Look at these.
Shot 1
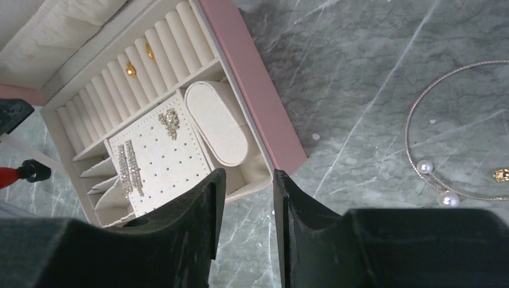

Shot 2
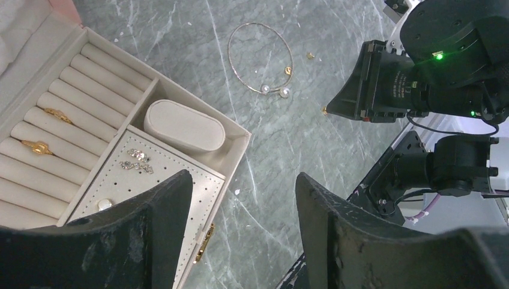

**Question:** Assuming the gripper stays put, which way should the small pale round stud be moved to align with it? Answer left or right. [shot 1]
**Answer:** left

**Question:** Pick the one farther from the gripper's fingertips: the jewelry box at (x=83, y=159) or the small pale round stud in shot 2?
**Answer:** small pale round stud

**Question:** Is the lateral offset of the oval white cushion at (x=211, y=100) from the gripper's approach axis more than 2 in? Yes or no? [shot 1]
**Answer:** No.

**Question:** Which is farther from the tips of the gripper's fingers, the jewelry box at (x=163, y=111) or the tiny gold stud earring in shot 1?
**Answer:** tiny gold stud earring

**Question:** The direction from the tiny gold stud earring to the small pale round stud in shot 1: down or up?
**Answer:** down

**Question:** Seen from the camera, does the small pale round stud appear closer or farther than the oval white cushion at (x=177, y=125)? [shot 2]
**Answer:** farther

